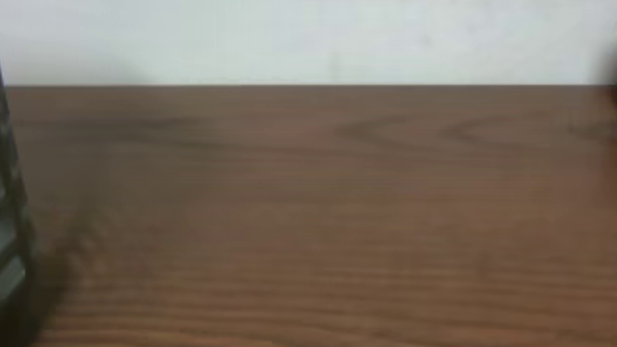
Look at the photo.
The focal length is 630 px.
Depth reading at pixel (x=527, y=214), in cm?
Around 40.1 centimeters.

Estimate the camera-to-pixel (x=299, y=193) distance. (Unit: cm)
Maybe 44.5 centimeters.

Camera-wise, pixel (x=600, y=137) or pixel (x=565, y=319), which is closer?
Pixel (x=565, y=319) is nearer.

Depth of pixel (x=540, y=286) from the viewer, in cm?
Its depth is about 34.0 centimeters.

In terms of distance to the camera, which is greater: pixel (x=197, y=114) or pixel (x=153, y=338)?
pixel (x=197, y=114)

